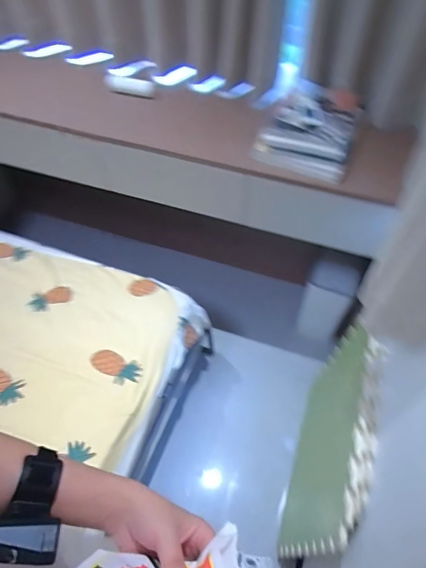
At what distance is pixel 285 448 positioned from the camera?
5.383ft

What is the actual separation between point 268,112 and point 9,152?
2.529 feet

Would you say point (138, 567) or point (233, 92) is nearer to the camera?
point (138, 567)

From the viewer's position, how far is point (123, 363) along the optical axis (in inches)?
42.29

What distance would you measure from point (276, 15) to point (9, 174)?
94.3cm

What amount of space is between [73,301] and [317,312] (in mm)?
1019

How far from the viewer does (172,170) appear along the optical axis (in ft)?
3.450

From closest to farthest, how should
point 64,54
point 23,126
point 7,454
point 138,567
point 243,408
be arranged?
point 138,567 → point 7,454 → point 23,126 → point 64,54 → point 243,408

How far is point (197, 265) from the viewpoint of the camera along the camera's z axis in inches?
74.36

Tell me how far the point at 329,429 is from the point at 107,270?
978 millimetres

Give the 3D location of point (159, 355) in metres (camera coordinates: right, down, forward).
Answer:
(-0.147, 0.209, 1.081)

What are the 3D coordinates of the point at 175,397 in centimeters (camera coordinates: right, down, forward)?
(-12.2, 38.4, 125.8)

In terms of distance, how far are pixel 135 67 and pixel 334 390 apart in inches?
50.29

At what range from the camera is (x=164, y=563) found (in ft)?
1.062

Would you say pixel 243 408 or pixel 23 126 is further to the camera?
pixel 243 408

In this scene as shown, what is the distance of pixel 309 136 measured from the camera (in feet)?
3.100

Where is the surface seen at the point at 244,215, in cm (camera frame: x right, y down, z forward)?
(9.1, -18.1, 109.6)

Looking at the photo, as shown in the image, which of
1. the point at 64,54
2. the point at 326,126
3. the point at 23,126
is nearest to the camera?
the point at 326,126

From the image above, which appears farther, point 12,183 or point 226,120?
point 12,183

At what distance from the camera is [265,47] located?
125.0cm

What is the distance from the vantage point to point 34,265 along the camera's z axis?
1.270 m

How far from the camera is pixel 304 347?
1717 millimetres

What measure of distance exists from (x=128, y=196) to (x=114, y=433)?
26.38 inches
